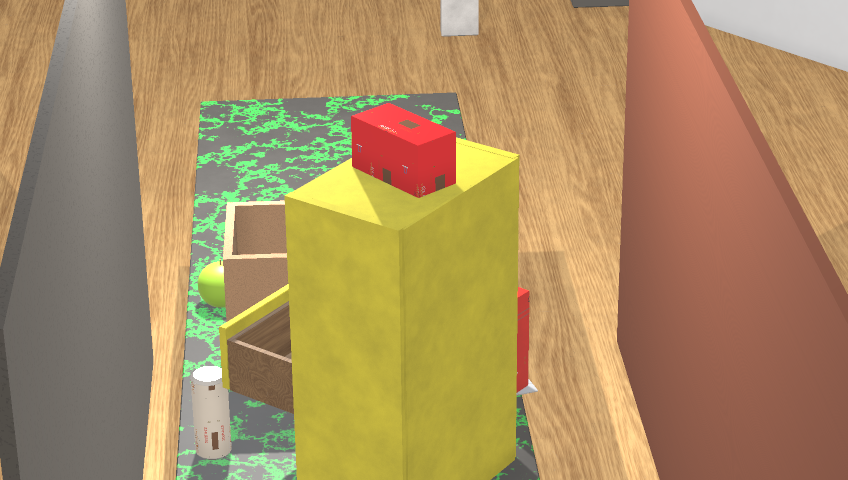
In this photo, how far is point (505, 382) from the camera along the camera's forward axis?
299.1cm

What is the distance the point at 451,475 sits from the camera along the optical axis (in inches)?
115.32

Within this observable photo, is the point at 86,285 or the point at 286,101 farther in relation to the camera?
the point at 286,101

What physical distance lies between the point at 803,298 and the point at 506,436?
477mm

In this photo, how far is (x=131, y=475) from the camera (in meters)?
3.90

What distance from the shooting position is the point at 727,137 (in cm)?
334.9

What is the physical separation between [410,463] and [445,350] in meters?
0.16

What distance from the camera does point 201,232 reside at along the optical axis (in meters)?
3.76

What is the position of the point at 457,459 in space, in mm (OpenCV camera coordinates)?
(47, 307, 2932)

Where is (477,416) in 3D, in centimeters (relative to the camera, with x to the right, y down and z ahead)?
(7.5, 24.9, 294.8)

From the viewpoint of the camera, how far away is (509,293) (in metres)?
2.93

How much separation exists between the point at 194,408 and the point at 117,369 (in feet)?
2.23

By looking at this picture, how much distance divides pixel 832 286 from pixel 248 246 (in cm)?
103.6

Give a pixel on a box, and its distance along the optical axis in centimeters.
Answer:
(403, 150), 273.6 centimeters

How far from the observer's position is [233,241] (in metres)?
3.25

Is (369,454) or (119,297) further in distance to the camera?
(119,297)

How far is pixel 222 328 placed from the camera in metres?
2.96

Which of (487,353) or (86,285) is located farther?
(86,285)
